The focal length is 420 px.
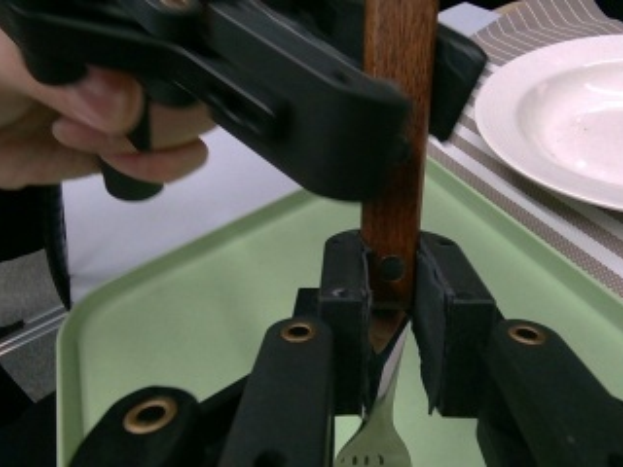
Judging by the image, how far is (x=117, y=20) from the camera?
0.290 ft

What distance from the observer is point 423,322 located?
85mm

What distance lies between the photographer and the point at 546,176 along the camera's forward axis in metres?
0.234

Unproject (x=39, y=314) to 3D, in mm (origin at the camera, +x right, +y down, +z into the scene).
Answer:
(-793, 237, 1305)

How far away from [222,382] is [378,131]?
0.191 m

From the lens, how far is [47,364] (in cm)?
118.4

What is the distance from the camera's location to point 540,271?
0.745ft

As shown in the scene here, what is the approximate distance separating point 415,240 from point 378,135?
0.073 feet

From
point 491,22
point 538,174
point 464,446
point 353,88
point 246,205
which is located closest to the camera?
point 353,88

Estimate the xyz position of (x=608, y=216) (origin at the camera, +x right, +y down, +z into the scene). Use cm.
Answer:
(18.2, -1.0, 24.4)

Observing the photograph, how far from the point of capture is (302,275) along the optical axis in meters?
0.268

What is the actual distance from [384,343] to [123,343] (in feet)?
0.731

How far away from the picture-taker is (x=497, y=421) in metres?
0.065

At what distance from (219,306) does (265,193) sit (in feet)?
0.350

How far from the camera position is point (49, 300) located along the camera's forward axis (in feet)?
4.387

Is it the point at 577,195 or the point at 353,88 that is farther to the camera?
the point at 577,195

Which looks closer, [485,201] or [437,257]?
[437,257]

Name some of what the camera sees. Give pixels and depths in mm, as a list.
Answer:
- wooden-handled steel fork (398,222): 82 mm
